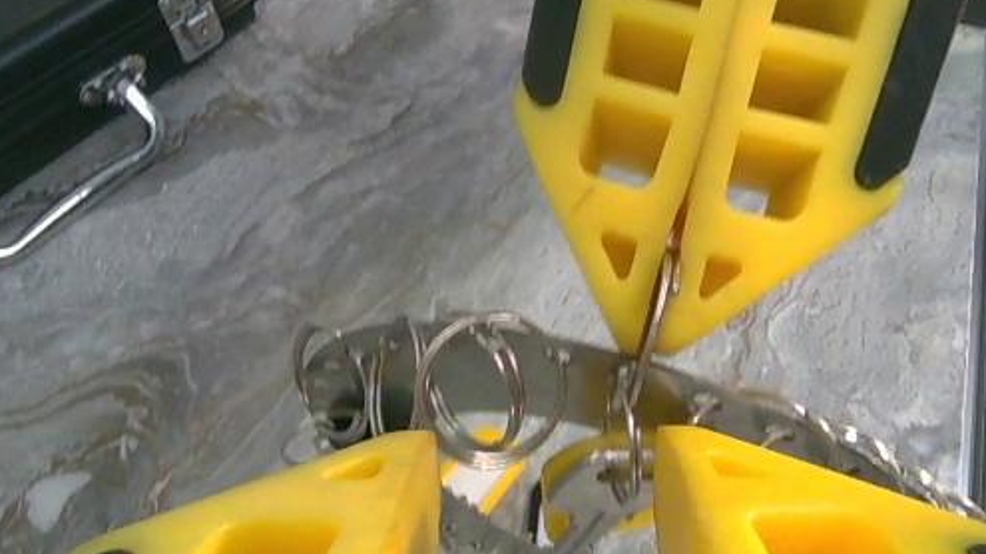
### Say how far the tool tip is from the metal handle at pixel [58, 212]. [m] Digits only.
0.332

### How far would the fingers have to move in a straight line to touch the yellow-headed key at pixel [574, 465] (m)? Digits only.
0.027

